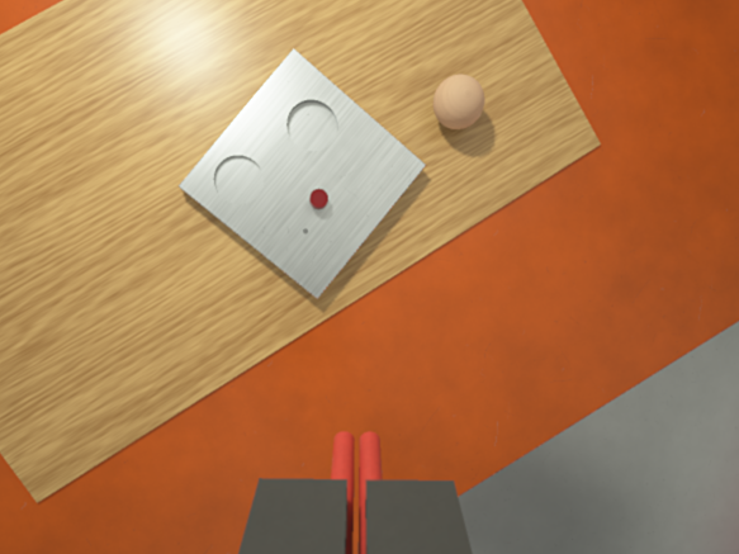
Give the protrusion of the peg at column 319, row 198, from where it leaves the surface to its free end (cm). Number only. 1.0
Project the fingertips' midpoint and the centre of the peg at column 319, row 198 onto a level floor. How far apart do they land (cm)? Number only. 10.6
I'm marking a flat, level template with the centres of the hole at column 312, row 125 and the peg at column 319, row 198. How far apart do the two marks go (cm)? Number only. 5.8
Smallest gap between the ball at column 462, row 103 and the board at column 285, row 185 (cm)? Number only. 3.3
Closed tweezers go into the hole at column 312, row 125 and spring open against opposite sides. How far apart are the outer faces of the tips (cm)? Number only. 3.9
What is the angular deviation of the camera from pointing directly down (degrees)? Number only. 8
